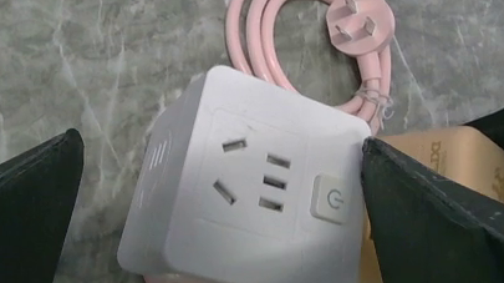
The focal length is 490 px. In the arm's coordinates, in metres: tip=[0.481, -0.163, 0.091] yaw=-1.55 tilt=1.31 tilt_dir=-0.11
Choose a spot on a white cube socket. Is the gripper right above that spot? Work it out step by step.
White cube socket: pixel (248, 203)
Spot straight below the gripper: (220, 147)
Gap right in the image ≈ 0.004 m
Gap up in the image ≈ -0.019 m
Image right, in the arm's axes = (cos(yaw), sin(yaw)) = (cos(-1.55), sin(-1.55)) = (0.021, -1.000)
Image up, in the arm's axes = (-sin(yaw), cos(yaw)) = (1.000, 0.021)
Move = gap right × image right + gap up × image up = 0.004 × (0.021, -1.000) + (-0.019) × (1.000, 0.021) = (-0.019, -0.004) m
Target = tip + move = (0.481, -0.163) + (-0.019, -0.004) = (0.462, -0.167) m
Distance to move = √((-0.019)² + (-0.004)²) = 0.019 m
Lined up (within 0.02 m)? 0.019 < 0.02, so yes
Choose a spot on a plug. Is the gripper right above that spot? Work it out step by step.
Plug: pixel (361, 24)
Spot straight below the gripper: (220, 147)
Gap right in the image ≈ 0.101 m
Gap up in the image ≈ 0.094 m
Image right, in the arm's axes = (cos(yaw), sin(yaw)) = (cos(-1.55), sin(-1.55)) = (0.021, -1.000)
Image up, in the arm's axes = (-sin(yaw), cos(yaw)) = (1.000, 0.021)
Move = gap right × image right + gap up × image up = 0.101 × (0.021, -1.000) + 0.094 × (1.000, 0.021) = (0.096, -0.099) m
Target = tip + move = (0.481, -0.163) + (0.096, -0.099) = (0.577, -0.262) m
Distance to move = √(0.096² + (-0.099)²) = 0.138 m
Lined up (within 0.02 m)? 0.138 ≥ 0.02, so no
